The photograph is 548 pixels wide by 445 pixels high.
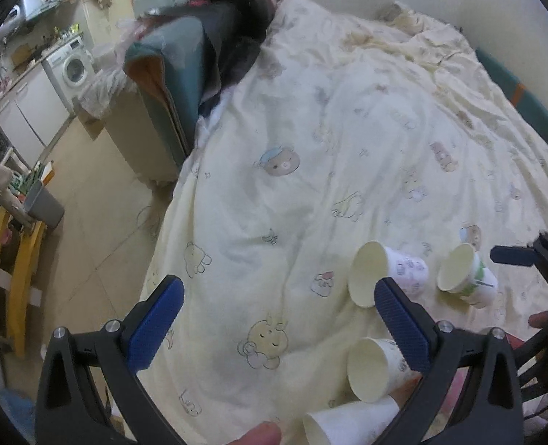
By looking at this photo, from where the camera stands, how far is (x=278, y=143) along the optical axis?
11.58 inches

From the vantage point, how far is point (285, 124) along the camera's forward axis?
1.022 feet

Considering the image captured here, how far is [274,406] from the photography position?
0.178 m

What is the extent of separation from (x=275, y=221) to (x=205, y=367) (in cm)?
17.3

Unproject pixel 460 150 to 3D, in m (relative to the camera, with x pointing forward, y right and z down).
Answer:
(0.341, 0.404, -0.152)

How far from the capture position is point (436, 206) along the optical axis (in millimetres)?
286

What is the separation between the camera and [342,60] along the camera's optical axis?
1.557 feet

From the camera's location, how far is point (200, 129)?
1.109ft

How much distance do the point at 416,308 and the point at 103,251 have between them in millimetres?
1093

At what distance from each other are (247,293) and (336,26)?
3.368 ft

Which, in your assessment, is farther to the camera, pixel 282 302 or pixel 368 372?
pixel 282 302

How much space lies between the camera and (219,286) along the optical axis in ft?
0.673

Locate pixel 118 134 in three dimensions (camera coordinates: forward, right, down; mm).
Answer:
(564, -510, -281)

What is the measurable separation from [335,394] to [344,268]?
0.489 feet

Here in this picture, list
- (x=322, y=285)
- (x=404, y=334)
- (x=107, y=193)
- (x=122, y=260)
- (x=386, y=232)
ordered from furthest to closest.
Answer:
1. (x=107, y=193)
2. (x=122, y=260)
3. (x=386, y=232)
4. (x=322, y=285)
5. (x=404, y=334)

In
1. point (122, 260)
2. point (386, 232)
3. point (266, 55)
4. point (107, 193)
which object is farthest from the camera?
point (107, 193)

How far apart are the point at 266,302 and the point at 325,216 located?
127 mm

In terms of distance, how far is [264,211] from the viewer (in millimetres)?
250

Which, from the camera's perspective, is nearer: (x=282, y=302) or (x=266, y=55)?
(x=282, y=302)

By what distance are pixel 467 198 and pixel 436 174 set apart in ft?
0.250

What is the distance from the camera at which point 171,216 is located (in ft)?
0.776

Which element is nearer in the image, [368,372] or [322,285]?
[368,372]

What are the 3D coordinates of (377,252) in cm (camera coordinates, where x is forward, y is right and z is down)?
(20.1, 10.0, 3.0)
